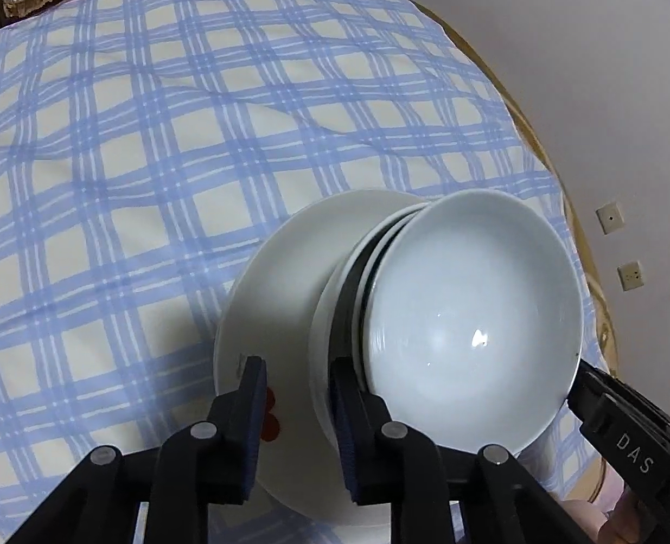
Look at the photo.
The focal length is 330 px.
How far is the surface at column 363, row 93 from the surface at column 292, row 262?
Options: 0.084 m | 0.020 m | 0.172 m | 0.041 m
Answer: 0.172 m
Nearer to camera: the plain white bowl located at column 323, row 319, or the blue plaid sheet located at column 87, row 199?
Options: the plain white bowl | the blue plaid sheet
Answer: the plain white bowl
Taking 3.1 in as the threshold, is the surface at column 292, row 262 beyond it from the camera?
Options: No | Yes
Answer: Yes
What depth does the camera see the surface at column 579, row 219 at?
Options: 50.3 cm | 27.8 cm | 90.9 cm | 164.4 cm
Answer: 90.9 cm
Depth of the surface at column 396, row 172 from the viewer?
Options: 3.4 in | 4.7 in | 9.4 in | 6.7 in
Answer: 9.4 in
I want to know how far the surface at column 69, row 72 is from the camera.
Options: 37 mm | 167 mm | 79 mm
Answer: 167 mm
